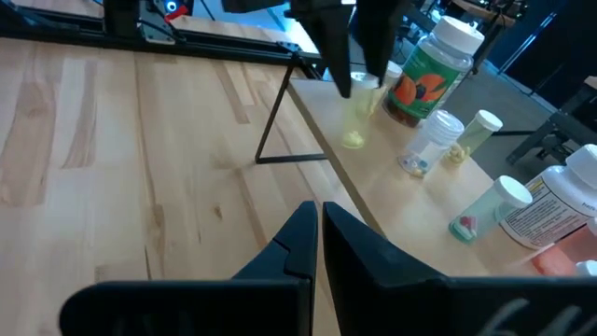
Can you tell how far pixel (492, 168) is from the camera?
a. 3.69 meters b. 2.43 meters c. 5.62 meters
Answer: b
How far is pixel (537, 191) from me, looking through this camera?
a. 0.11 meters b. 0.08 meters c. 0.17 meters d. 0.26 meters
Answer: d
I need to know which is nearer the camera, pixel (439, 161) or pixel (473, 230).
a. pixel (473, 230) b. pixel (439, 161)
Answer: a
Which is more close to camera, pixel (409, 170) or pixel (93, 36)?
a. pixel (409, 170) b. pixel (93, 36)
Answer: a
